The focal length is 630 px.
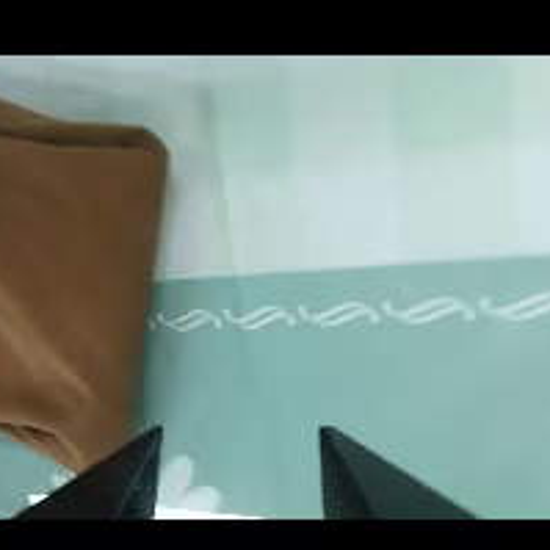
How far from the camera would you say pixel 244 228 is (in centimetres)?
27.4

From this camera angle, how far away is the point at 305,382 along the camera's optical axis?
277 millimetres

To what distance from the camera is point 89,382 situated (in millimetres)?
279

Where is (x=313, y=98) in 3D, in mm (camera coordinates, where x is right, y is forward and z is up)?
(15, 254, 69)

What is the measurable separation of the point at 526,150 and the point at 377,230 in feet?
0.191

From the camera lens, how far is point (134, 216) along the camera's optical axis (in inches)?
10.74

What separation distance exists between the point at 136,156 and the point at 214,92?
0.042 metres

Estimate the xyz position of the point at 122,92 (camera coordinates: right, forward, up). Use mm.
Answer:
(-68, 285, 81)

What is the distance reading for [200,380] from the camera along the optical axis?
0.299 m

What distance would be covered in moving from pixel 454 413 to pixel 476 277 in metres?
0.055

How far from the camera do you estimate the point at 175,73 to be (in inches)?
10.79

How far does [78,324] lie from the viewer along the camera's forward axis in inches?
10.75

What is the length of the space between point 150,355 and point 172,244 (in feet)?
0.191

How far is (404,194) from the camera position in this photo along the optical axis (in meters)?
0.247

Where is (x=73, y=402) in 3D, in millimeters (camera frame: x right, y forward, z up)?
(-93, 284, -58)

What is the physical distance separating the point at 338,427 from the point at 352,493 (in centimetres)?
11.9

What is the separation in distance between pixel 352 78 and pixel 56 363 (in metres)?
0.172

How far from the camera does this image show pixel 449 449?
0.847 ft
